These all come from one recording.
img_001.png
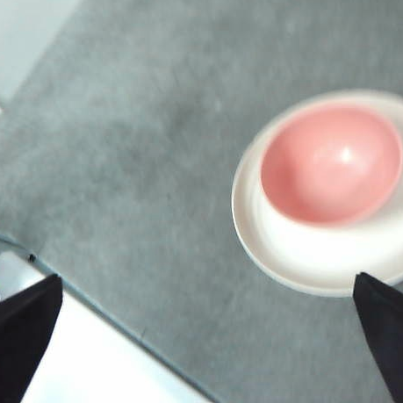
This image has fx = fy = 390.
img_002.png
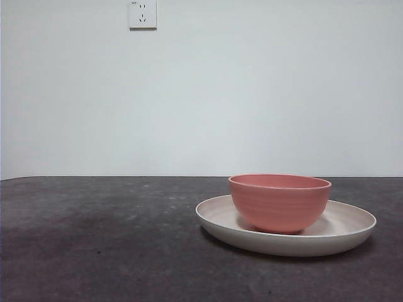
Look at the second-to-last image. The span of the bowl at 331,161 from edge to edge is 11.9 centimeters.
